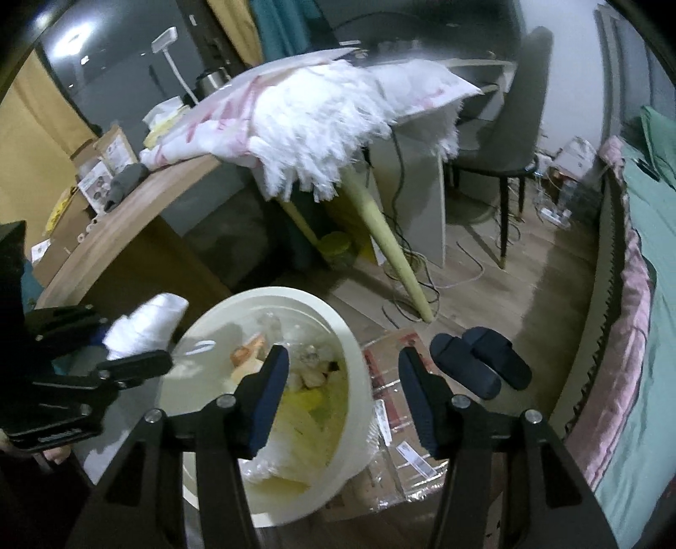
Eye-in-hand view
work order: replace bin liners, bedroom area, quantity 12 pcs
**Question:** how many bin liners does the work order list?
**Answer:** 12 pcs

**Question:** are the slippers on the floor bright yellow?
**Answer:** no, the slippers on the floor are dark, close to black.

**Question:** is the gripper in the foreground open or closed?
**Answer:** it's open

**Question:** From this vantage point, how far off is the white fringed cloth at <321, 127>?
**Answer:** 8.8 inches

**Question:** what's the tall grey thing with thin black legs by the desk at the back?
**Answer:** a chair

